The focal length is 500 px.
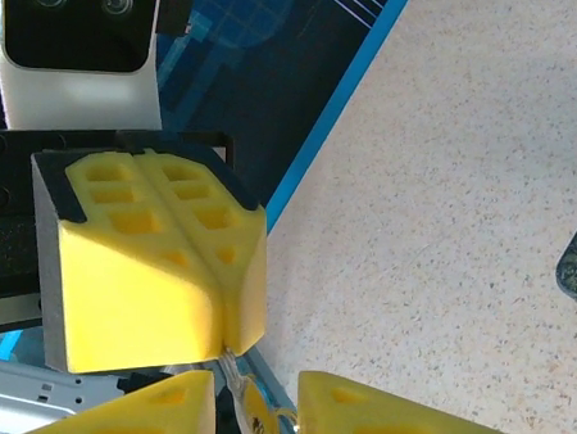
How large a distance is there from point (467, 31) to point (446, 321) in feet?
1.12

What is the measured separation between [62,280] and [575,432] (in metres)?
0.30

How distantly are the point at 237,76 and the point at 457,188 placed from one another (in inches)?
16.16

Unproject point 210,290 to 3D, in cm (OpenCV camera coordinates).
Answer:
(-1.5, 1.4, 9.5)

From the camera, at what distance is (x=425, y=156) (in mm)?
526

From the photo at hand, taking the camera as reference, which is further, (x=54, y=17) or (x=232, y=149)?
(x=232, y=149)

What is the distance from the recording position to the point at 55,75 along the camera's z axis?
144 millimetres

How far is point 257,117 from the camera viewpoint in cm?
77.8

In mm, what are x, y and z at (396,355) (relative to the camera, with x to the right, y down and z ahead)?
(89, 115, 428)

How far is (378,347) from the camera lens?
449 mm

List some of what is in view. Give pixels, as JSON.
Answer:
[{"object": "silver key", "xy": [244, 388]}]

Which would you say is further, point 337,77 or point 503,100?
point 337,77

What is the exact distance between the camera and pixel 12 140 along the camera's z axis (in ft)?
0.45

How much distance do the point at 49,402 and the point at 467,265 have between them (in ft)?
1.19

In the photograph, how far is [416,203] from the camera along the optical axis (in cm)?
50.2

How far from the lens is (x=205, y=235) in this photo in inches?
4.32

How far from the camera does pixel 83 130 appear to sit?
0.484 ft

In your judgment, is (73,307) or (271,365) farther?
(271,365)
